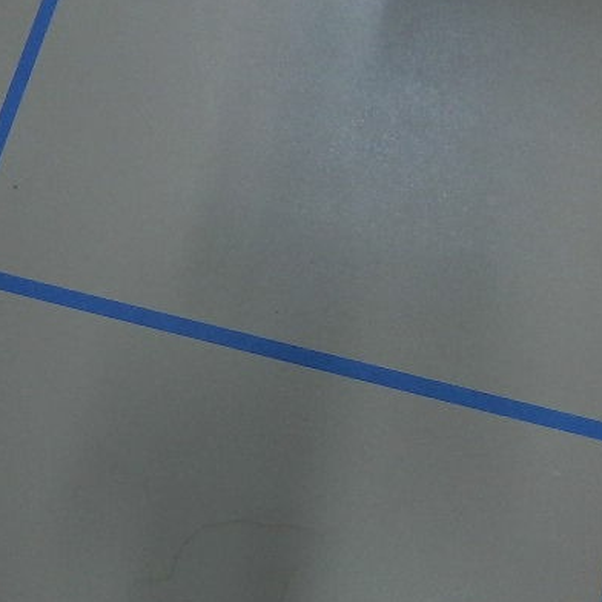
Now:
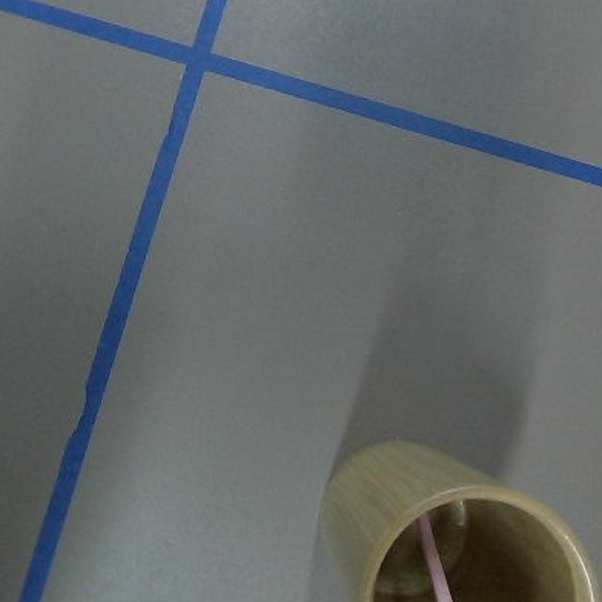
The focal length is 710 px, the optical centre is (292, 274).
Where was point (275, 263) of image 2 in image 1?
out of view
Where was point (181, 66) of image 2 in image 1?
out of view
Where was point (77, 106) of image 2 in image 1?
[529, 496]
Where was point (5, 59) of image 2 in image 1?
[456, 451]
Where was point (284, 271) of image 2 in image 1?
out of view
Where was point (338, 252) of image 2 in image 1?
out of view
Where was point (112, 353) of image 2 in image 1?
out of view
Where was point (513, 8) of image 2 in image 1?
out of view
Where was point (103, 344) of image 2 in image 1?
out of view
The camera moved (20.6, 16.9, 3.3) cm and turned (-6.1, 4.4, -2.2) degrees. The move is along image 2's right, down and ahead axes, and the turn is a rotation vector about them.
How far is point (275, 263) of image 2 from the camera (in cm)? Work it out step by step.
Same point in image 1: out of view, so can't triangulate
Depth by eye ≈ 36.8 cm
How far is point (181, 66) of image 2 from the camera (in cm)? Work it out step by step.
Same point in image 1: out of view, so can't triangulate
Depth by eye ≈ 37.5 cm
